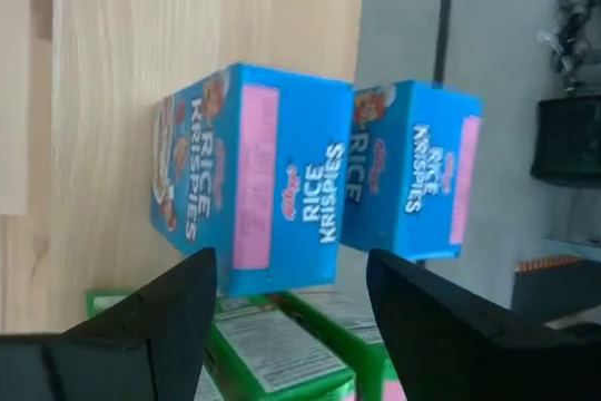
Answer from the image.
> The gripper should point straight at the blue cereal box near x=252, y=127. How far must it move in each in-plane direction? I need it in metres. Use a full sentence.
Aligning the claw with the blue cereal box near x=252, y=127 in the gripper's frame takes 0.013 m left and 0.039 m up.
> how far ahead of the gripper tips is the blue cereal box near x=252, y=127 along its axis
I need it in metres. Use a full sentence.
Only counting the approach direction, the blue cereal box near x=252, y=127 is forward of the fingertip plane by 0.010 m.
